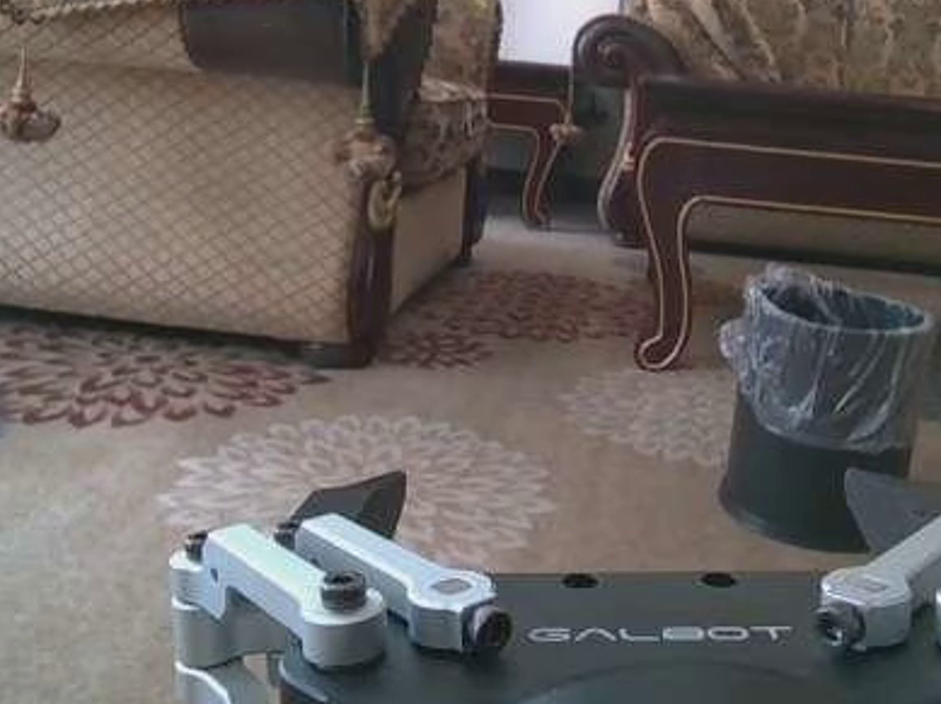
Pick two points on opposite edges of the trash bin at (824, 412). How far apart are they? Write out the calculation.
Actual size ≈ 19.5 cm
Opposite edges: (739, 396), (912, 430)
Apparent size = √((912 − 739)² + (430 − 396)²) = 176 px
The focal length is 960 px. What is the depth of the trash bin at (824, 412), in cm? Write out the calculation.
Depth = focal length × actual size ÷ apparent size = 960 × 19.5 ÷ 176 = 106.4 cm
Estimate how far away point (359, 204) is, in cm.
151.1
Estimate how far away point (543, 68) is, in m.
2.871
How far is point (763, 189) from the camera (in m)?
1.617
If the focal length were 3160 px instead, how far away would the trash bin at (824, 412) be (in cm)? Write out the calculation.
Depth = focal length × actual size ÷ apparent size = 3160 × 19.5 ÷ 176 = 350.1 cm
